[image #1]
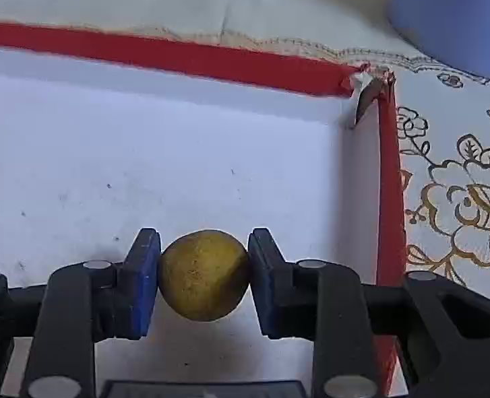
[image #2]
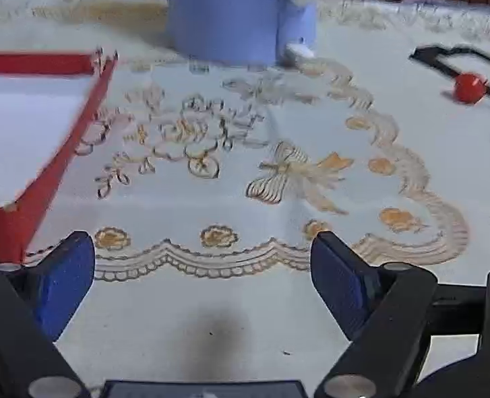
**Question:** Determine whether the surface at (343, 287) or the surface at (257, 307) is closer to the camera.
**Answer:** The surface at (343, 287).

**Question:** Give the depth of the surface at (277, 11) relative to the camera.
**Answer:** Around 42 centimeters.

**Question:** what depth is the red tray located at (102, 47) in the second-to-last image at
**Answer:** Around 25 centimeters.

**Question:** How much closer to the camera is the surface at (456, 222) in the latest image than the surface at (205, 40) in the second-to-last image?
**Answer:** 5 centimeters.

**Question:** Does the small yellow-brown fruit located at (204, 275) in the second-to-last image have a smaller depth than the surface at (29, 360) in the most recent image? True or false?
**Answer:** False.

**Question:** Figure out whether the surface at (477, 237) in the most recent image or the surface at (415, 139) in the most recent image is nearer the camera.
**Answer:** The surface at (477, 237) in the most recent image.

